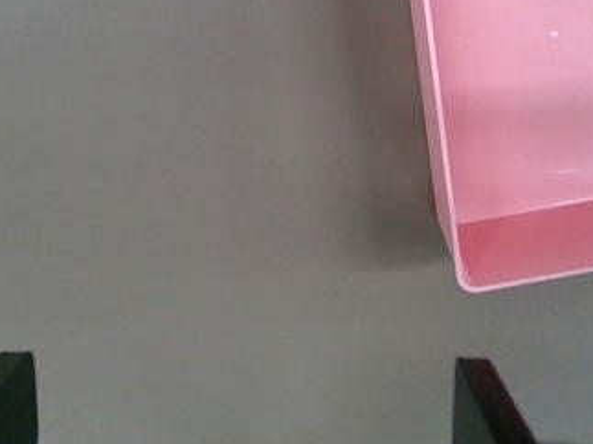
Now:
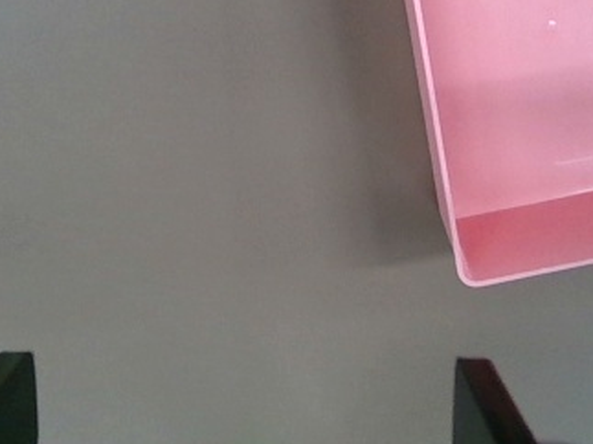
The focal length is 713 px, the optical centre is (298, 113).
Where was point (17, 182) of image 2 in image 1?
[15, 176]
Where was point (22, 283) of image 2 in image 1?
[16, 278]
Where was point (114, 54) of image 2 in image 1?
[119, 50]
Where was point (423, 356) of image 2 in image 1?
[415, 361]
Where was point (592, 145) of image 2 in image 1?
[588, 156]
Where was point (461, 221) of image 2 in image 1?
[462, 226]
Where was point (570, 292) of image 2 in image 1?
[561, 301]
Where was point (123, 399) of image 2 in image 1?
[114, 397]
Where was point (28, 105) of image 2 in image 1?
[29, 98]
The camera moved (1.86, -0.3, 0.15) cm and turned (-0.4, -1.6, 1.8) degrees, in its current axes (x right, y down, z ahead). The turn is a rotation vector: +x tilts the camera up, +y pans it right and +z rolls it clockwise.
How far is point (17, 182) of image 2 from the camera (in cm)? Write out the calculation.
Same point in image 1: (15, 176)
Lens distortion: small
Without the rotation = (15, 176) rotated by (0.4, 1.6, -1.8) degrees = (40, 179)
Shift in x = 40 - 17 = 23 px
Pixels from centre = 40 - 298 = -258 px
Depth = (focal length * move right - pixels from centre * move ahead) / shift = (713 * 1.86 - (-258) * 0.15) / 23 = (1326.18 - (-38.7)) / 23 = 1364.88 / 23 = 59.3 cm
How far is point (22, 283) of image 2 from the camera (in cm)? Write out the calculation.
Same point in image 1: (16, 278)
Lens distortion: small
Without the rotation = (16, 278) rotated by (0.4, 1.6, -1.8) degrees = (44, 279)
Shift in x = 44 - 22 = 22 px
Pixels from centre = 44 - 298 = -254 px
Depth = (focal length * move right - pixels from centre * move ahead) / shift = (713 * 1.86 - (-254) * 0.15) / 22 = (1326.18 - (-38.1)) / 22 = 1364.28 / 22 = 62.0 cm
